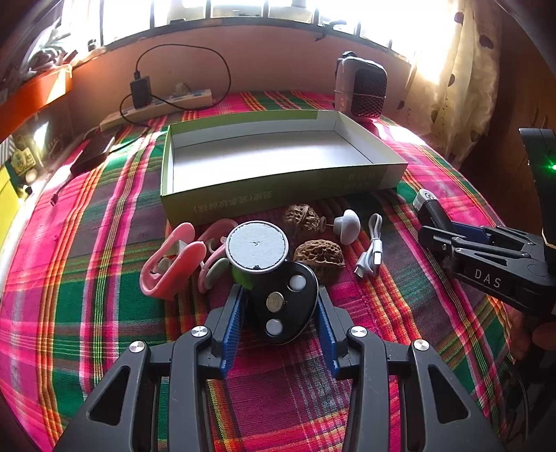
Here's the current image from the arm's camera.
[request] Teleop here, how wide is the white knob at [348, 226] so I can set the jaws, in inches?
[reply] 0.8 in
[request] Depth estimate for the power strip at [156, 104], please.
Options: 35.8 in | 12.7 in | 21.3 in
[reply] 12.7 in
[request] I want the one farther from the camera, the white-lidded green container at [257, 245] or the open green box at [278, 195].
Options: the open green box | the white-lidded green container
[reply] the open green box
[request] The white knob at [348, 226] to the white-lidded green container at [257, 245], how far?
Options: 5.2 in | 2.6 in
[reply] 2.6 in
